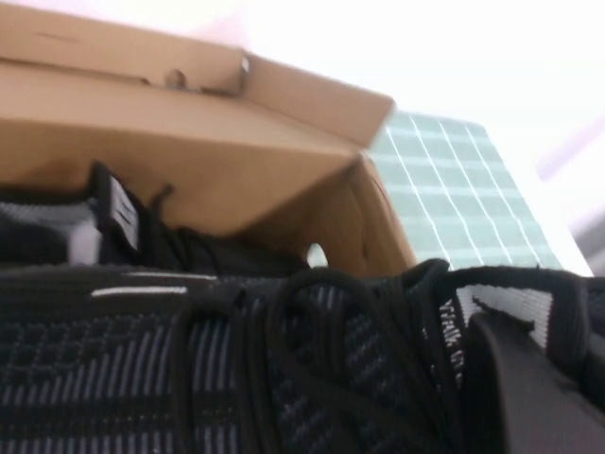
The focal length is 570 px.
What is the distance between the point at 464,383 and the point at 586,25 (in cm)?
58.7

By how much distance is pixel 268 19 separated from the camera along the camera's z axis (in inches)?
19.65

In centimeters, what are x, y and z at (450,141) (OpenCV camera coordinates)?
(15.0, -9.3, 56.6)

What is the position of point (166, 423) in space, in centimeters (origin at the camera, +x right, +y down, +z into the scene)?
(-3.0, 4.3, 13.1)

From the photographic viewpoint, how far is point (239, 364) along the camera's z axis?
0.130 m

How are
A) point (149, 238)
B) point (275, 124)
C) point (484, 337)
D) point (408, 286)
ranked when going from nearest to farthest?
point (484, 337) < point (408, 286) < point (149, 238) < point (275, 124)

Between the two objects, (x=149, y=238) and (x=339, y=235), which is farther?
(x=339, y=235)

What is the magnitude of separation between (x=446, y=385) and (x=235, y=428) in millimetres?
47

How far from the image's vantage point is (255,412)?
126 mm

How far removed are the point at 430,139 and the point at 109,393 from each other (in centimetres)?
46.9

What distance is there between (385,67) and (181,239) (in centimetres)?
31.2

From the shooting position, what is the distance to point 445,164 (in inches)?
21.44

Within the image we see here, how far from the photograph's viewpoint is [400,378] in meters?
0.119

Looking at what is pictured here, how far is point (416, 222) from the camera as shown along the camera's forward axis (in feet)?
1.595

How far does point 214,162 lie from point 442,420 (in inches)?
9.87

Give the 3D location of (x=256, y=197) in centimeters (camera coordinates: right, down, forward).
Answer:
(-2.8, -2.5, 37.8)

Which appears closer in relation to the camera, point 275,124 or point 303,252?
point 275,124

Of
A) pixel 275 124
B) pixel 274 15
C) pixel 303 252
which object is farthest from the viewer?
pixel 274 15

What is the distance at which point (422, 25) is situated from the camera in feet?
1.751

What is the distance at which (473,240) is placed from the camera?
0.510m

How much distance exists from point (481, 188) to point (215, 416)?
18.69 inches

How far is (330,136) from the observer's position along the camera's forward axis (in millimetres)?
375

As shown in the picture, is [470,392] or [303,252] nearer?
[470,392]
